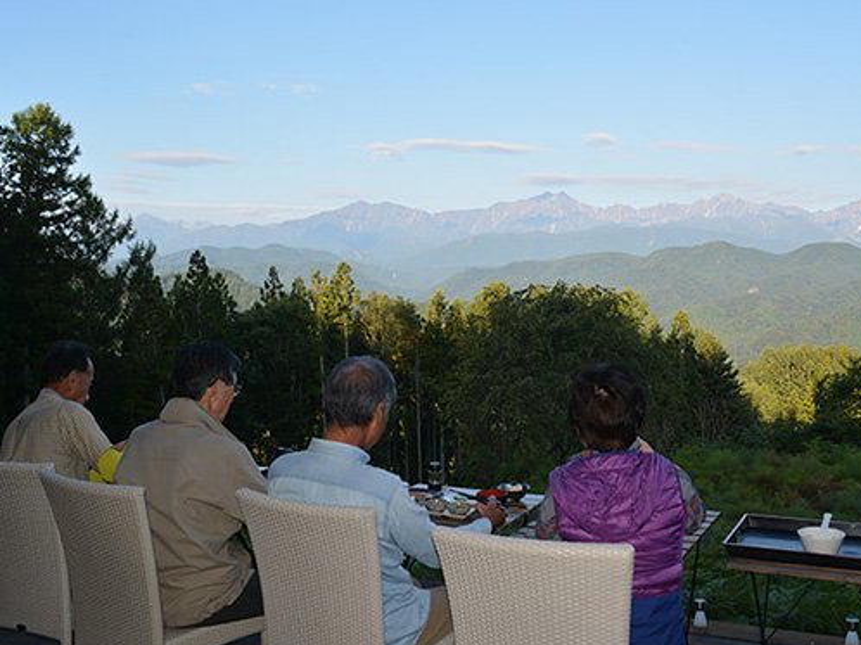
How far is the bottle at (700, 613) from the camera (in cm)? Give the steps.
Edge pixels: (700, 597), (699, 628)
Physical size ≈ 12.4 cm
Size in the image = sqrt((700 - 699)^2 + (628 - 597)^2) = 31 px
Focal length ≈ 900 px
Distance = focal length * physical size / size in the image = 900 * 12.4 / 31 = 360.0 cm
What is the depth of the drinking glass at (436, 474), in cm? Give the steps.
Edge pixels: (435, 460), (435, 491)
Physical size ≈ 10.6 cm
Size in the image = 491 - 460 = 31 px
Distance = focal length * physical size / size in the image = 900 * 10.6 / 31 = 307.7 cm
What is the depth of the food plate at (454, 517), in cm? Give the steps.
Edge pixels: (430, 518), (477, 517)
Physical size ≈ 14.1 cm
Size in the image = sqrt((477 - 430)^2 + (518 - 517)^2) = 47 px
Distance = focal length * physical size / size in the image = 900 * 14.1 / 47 = 270.0 cm
